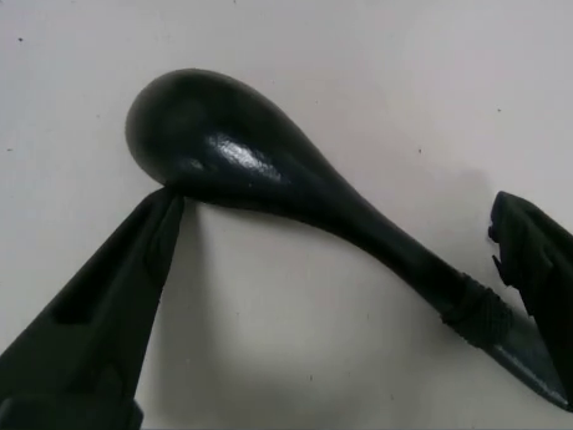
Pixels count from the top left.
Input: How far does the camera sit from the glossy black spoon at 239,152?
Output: From the lens, the glossy black spoon at 239,152 is about 0.11 m away.
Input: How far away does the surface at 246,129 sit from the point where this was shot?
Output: The image puts the surface at 246,129 at a depth of 0.11 m.
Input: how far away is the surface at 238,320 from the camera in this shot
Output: The distance between the lens and the surface at 238,320 is 0.13 m.
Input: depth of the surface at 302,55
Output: The range from the camera to the surface at 302,55 is 0.14 m.
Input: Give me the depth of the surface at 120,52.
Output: The camera is separated from the surface at 120,52 by 0.14 m.
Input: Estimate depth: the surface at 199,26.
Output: Looking through the camera, the surface at 199,26 is about 0.14 m away.
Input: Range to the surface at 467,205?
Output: Relative to the camera, the surface at 467,205 sits at a depth of 0.13 m.
